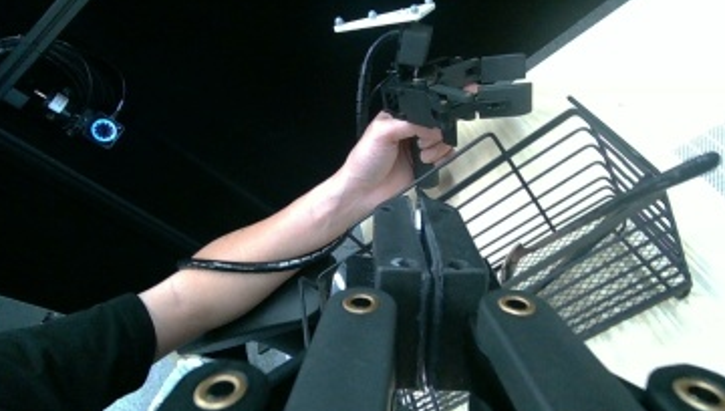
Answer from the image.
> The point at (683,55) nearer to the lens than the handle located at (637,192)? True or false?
False.
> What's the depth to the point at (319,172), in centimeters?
137.7 centimeters.
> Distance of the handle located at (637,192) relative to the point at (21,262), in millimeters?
1277 millimeters.
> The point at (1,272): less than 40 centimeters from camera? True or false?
False.
